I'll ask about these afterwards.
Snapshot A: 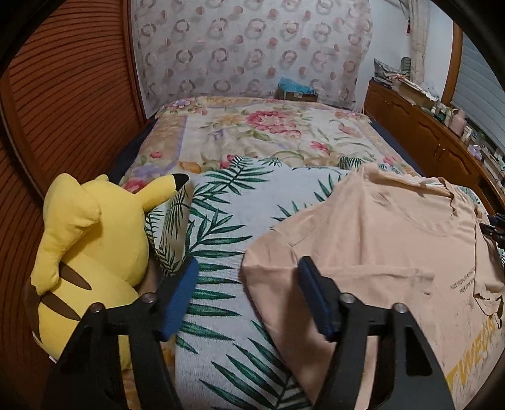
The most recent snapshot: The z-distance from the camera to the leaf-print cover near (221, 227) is 0.151 metres.
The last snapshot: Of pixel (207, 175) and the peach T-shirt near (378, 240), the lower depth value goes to the peach T-shirt near (378, 240).
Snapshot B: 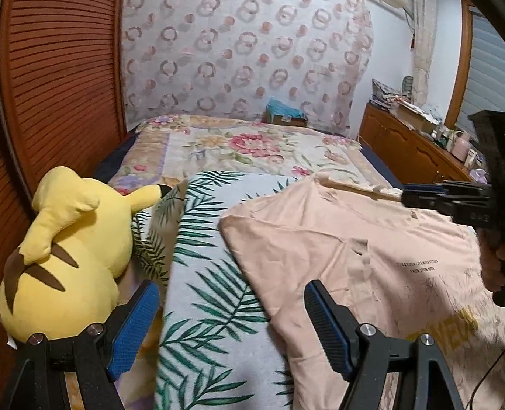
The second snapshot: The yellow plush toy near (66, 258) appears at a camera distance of 0.268 metres.
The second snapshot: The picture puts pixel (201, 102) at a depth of 1.748 metres.
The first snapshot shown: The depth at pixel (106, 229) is 0.268 metres.
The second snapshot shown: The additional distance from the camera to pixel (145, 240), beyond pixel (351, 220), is 0.113 metres.
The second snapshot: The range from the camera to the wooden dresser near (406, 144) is 1.470 metres.
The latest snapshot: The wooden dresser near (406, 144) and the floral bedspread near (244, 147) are 1.359 metres apart.
